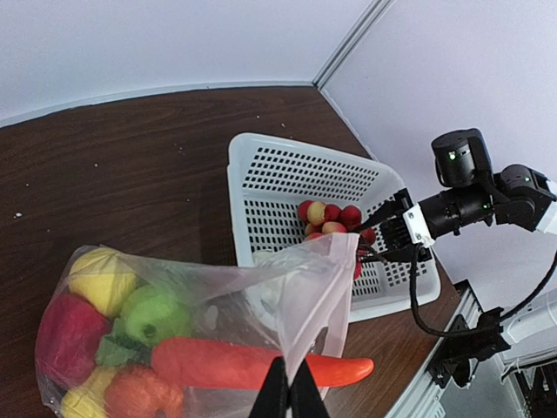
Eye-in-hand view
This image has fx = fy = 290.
range to the point at x=353, y=224: 451 mm
the point at x=399, y=99/the point at x=476, y=176 closer to camera: the point at x=476, y=176
the point at x=56, y=246 depth estimate: 292 mm
range the point at x=237, y=123 to the point at x=78, y=94: 312 mm
the point at x=107, y=276 depth (from camera): 252 mm
distance from camera to the point at x=237, y=123: 548 mm
